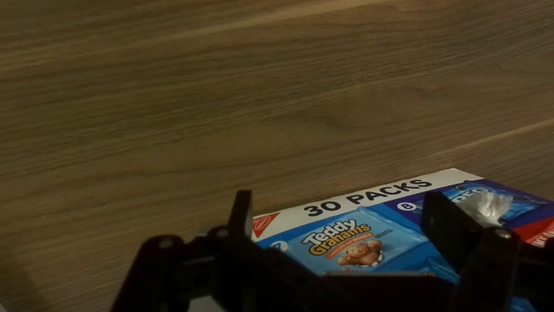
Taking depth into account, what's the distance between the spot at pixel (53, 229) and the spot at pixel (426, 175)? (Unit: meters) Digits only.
0.353
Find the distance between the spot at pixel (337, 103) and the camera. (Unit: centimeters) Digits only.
29.0
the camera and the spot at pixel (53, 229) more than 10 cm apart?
Yes.
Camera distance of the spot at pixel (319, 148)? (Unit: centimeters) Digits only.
29.9
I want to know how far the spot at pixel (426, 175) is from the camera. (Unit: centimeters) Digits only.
34.2
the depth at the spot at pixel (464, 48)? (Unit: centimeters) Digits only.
30.9
